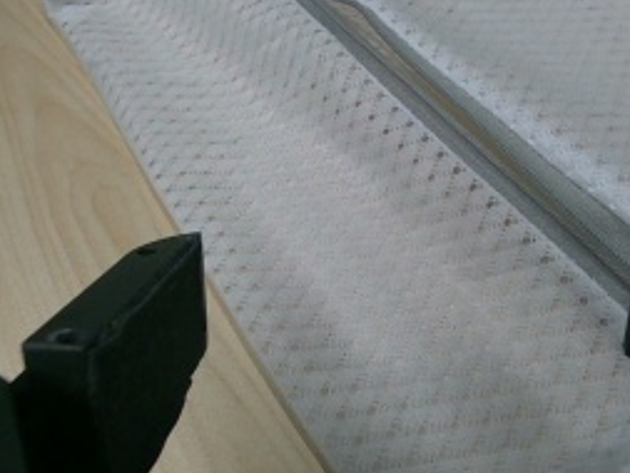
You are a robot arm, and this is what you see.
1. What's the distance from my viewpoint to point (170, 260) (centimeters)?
8.5
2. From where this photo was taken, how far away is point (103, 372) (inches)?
2.5
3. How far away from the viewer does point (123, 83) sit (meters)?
0.203
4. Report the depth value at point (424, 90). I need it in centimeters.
16.2
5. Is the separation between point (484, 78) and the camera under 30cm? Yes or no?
Yes.
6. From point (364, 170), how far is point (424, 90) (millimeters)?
30
